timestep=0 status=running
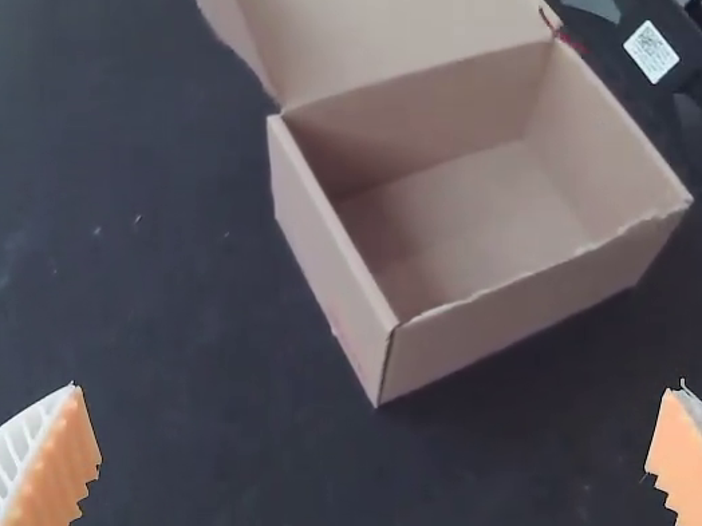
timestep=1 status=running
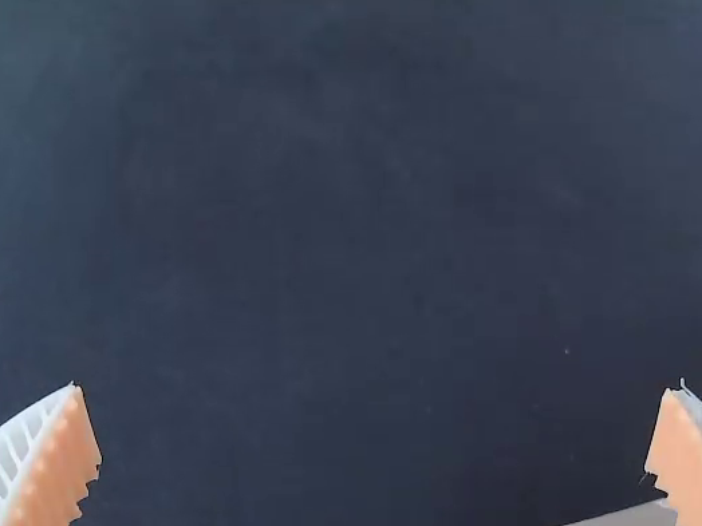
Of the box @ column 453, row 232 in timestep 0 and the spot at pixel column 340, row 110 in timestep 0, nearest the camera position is the spot at pixel column 340, row 110 in timestep 0.
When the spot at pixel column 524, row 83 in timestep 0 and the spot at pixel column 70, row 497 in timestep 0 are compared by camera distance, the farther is the spot at pixel column 524, row 83 in timestep 0.
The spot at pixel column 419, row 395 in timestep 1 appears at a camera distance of 392 millimetres.
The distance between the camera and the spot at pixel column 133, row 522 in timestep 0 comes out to 329 millimetres.
